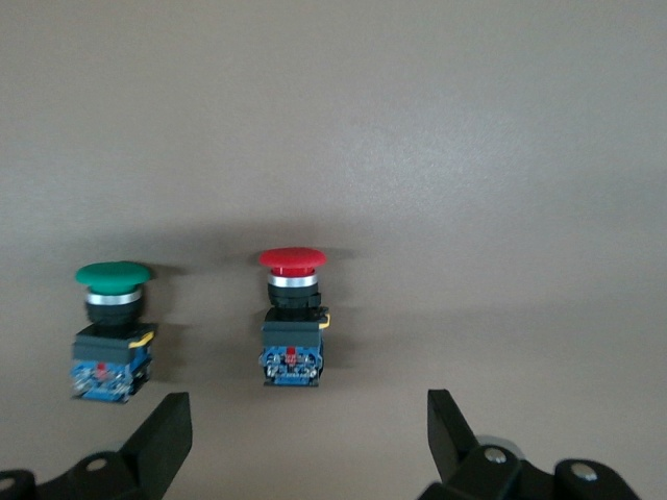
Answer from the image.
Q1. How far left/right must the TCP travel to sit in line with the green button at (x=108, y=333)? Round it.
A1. The off-center distance of the green button at (x=108, y=333) from the gripper centerline is 0.12 meters left.

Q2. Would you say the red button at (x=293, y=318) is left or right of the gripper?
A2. In this image, the red button at (x=293, y=318) sits on the gripper's left.

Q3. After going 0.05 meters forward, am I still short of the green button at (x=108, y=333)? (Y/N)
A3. Y

